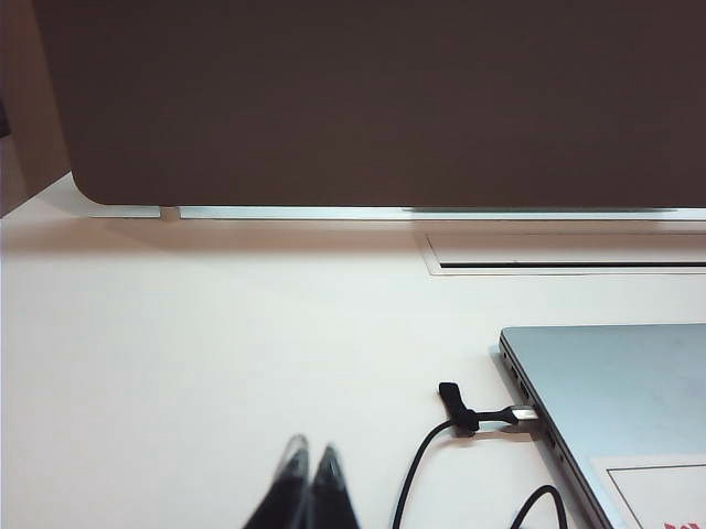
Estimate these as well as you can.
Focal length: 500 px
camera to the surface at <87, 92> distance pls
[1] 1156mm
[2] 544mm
2
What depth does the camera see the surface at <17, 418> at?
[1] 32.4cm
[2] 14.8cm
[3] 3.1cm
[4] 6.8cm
1
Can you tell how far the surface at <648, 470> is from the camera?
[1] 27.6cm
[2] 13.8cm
1
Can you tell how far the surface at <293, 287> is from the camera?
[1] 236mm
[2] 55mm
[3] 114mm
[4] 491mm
4
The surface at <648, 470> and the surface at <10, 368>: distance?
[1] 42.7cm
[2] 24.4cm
1
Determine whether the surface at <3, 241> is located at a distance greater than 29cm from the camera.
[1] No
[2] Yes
2
